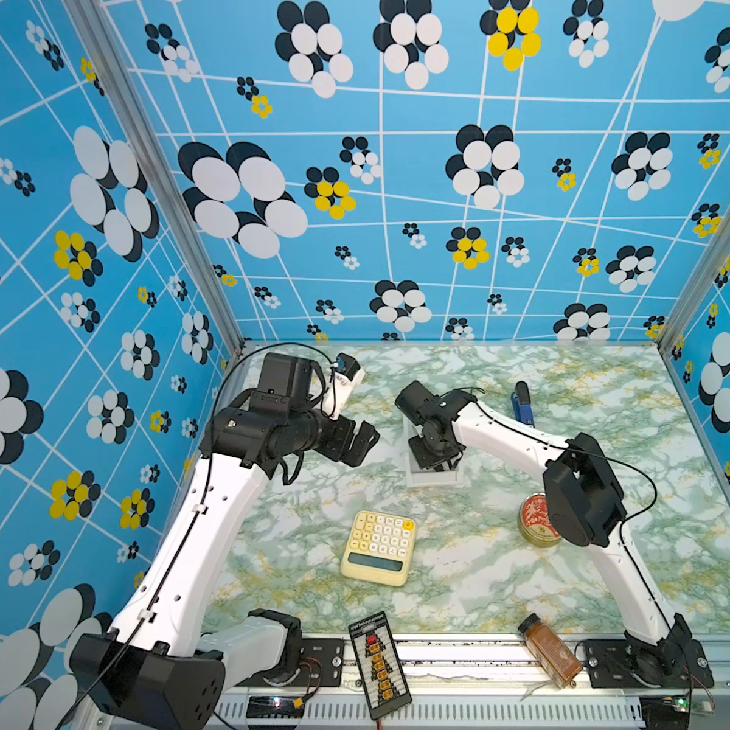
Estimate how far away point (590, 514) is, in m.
0.580
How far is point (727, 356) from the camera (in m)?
1.015
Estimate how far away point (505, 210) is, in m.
0.976
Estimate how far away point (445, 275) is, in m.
1.108
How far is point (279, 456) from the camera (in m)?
0.506
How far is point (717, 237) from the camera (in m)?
0.996
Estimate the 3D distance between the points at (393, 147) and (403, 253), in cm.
23.6
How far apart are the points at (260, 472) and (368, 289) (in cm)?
74.5
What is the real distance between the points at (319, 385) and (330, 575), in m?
0.468
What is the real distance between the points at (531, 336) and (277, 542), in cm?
83.2
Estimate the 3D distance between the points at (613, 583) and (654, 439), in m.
0.505
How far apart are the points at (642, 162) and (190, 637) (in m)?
1.056
